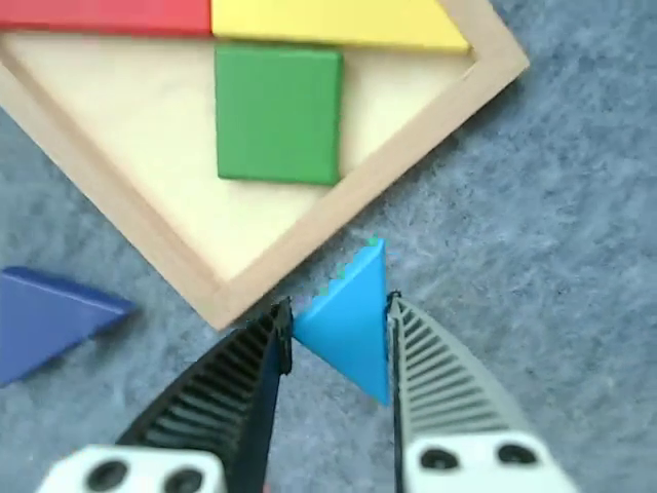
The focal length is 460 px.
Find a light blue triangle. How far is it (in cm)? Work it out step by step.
Location: (349, 331)
Opposite edges: (293, 323), (385, 321)
Apparent span = √((385 − 293)² + (323 − 321)²) = 92 px
Physical span ≈ 2.4 cm
Depth = focal length × physical span ÷ apparent span = 460 × 2.4 ÷ 92 = 12.0 cm
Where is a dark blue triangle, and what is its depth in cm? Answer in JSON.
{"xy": [41, 318], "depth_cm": 16.0}
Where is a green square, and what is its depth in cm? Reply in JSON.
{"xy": [277, 113], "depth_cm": 13.2}
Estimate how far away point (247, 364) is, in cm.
10.2
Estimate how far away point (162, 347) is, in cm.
16.7
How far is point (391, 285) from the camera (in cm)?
15.0
